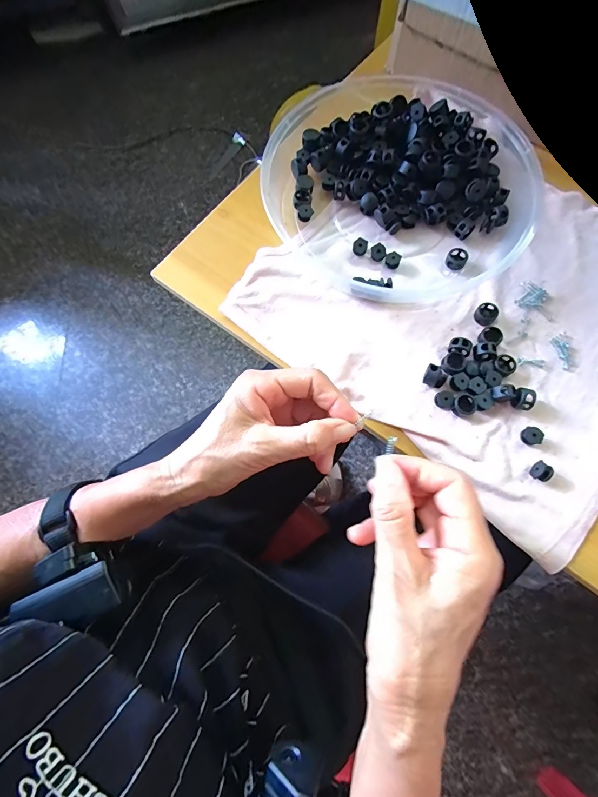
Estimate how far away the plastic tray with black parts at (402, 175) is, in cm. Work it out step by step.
Edges: (260, 188), (543, 188)
Physical span: about 25.9 cm
Apparent span = 543 - 260 = 283 px
Focal length: about 360 px
Distance from the camera = focal length * physical span / apparent span = 360 * 25.9 / 283 = 32.9 cm
